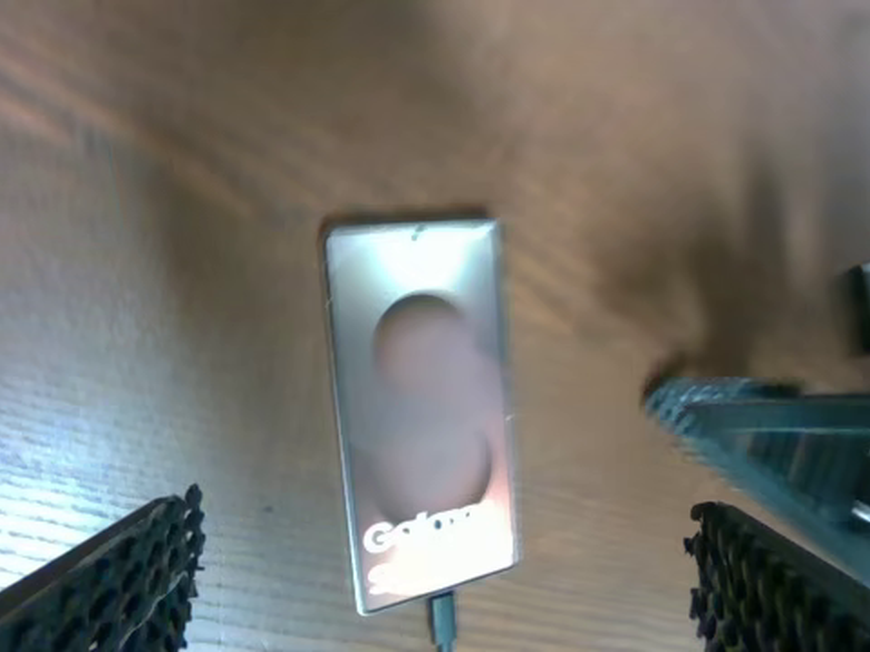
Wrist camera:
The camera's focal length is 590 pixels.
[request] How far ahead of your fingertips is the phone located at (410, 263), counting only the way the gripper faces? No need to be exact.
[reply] roughly 16 centimetres
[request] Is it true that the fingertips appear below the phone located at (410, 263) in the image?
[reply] yes
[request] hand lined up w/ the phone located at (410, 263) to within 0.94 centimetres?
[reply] no
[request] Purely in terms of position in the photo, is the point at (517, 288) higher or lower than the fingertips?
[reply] higher
